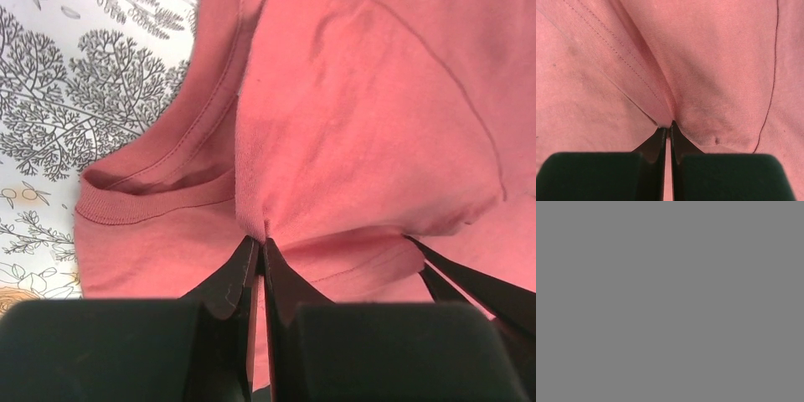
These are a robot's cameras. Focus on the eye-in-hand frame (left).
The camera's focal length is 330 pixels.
<question>Estimate the camera's range to pixel 488,231.
[A] 304 mm
[B] 102 mm
[C] 59 mm
[D] 176 mm</question>
<answer>A</answer>
<question>Estimate the camera's range to the collar at 159,196.
[A] 86 mm
[B] 186 mm</question>
<answer>B</answer>
<question>Estimate the camera's range to pixel 204,126.
[A] 170 mm
[B] 241 mm
[C] 341 mm
[D] 120 mm</question>
<answer>A</answer>
<question>Estimate the camera's range to pixel 500,45.
[A] 48 mm
[B] 360 mm
[C] 94 mm
[D] 184 mm</question>
<answer>D</answer>
<question>Estimate the camera's range to pixel 149,24.
[A] 260 mm
[B] 140 mm</question>
<answer>B</answer>
<question>Estimate the camera's range to pixel 73,100.
[A] 63 mm
[B] 41 mm
[C] 97 mm
[D] 150 mm</question>
<answer>D</answer>
<question>If I'm looking through this camera, how far away is pixel 274,147?
[A] 173 mm
[B] 676 mm
[C] 342 mm
[D] 1336 mm</question>
<answer>A</answer>
